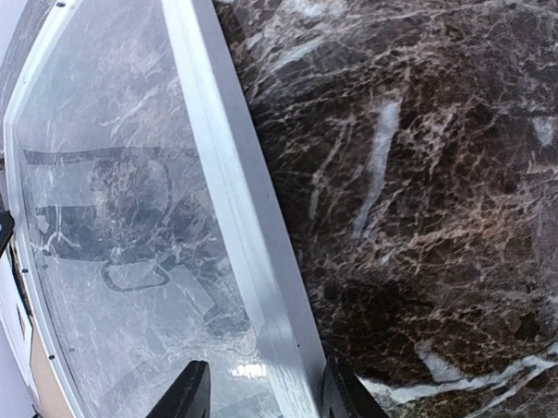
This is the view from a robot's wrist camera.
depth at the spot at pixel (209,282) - 12.8 centimeters
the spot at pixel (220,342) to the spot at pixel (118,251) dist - 8.3 centimeters
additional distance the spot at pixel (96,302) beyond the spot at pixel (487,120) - 11.9 centimeters
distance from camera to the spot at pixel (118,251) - 16.4 centimeters
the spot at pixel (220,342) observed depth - 12.9 centimeters
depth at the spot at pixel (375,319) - 9.3 centimeters
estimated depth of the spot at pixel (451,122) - 7.6 centimeters
